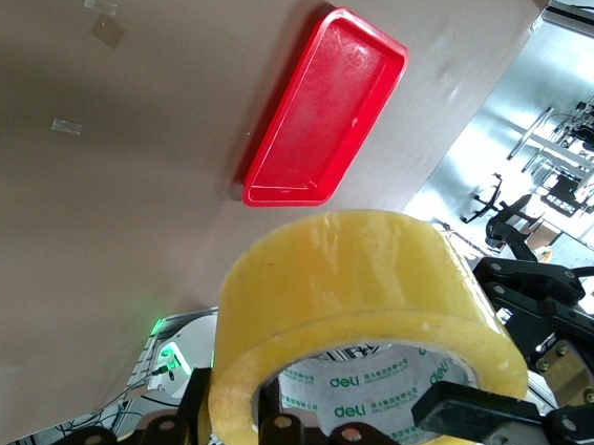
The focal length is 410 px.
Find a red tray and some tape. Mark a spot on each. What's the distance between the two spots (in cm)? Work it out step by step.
Red tray: at (349, 69), depth: about 69.6 cm
Tape: at (353, 277), depth: about 11.9 cm
Difference across the image: about 32.5 cm
Depth difference = 69.6 - 11.9 = 57.7 cm
Straight-line distance = sqrt(difference across the image^2 + depth difference^2) = sqrt(32.5^2 + 57.7^2) = 66.2 cm
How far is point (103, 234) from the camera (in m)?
0.586
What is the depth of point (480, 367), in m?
0.125
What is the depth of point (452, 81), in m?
0.969
